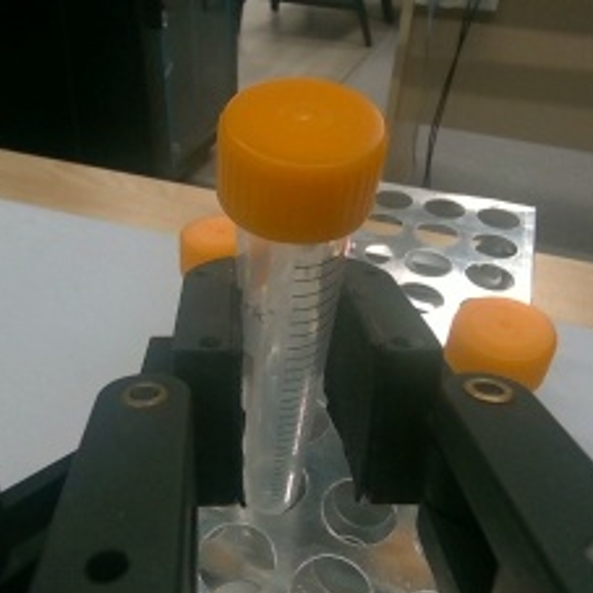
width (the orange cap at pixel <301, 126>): 18 mm
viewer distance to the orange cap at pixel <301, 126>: 60 mm
